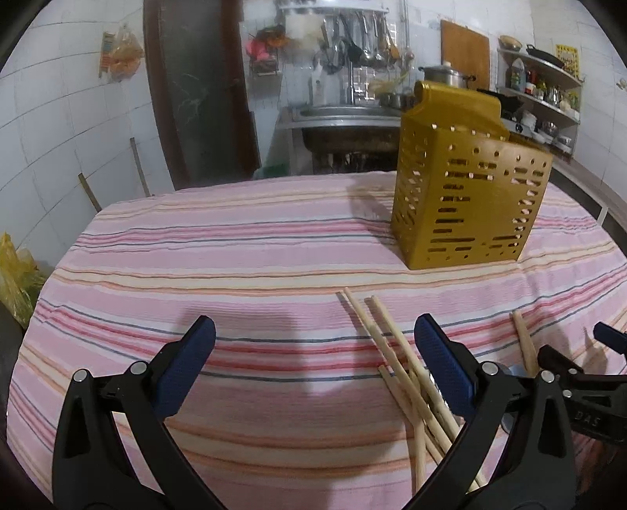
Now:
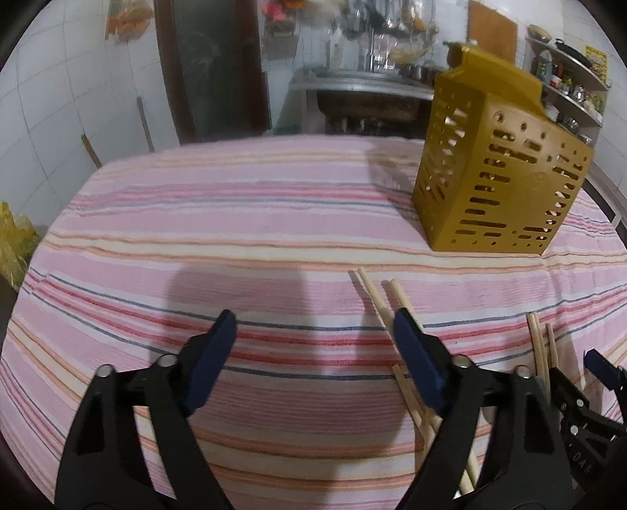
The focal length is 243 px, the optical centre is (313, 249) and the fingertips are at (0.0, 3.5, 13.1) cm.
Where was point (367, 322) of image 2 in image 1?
[354, 332]
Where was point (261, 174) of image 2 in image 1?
[256, 215]
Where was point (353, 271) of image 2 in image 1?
[340, 292]
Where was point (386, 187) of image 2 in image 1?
[366, 218]
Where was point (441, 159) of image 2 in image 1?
[409, 189]
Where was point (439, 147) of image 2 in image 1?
[406, 179]
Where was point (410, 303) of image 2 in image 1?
[390, 314]
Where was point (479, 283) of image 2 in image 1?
[452, 292]
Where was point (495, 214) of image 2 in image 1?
[462, 230]
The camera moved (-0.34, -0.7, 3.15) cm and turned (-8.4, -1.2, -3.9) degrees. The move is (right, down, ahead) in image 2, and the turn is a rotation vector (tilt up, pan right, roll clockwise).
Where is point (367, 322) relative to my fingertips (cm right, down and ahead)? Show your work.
Same point in image 1: (354, 332)
Lens distortion: too large to triangulate
Depth by eye ≈ 14.0 cm
Right of the camera ≈ 3.3 cm
Down from the camera ≈ 4.4 cm
From the fingertips = (right, down, depth) − fingertips = (3.3, 4.4, 14.0) − (0.0, 3.5, 13.1) = (3.3, 0.9, 0.9) cm
Between the fingers? maybe
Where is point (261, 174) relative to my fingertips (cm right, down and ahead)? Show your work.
Same point in image 1: (256, 215)
Lens distortion: small
Without the rotation = (256, 215) rotated by (8.4, 1.2, 3.9) degrees = (263, 174)
Shift in x = 263 − 261 = 2 px, too small to triangulate
Depth by eye ≈ 24.6 cm
Right of the camera ≈ -5.5 cm
Down from the camera ≈ -8.0 cm
From the fingertips = (right, down, depth) − fingertips = (-5.5, -8.0, 24.6) − (0.0, 3.5, 13.1) = (-5.5, -11.5, 11.5) cm
Between the fingers? no
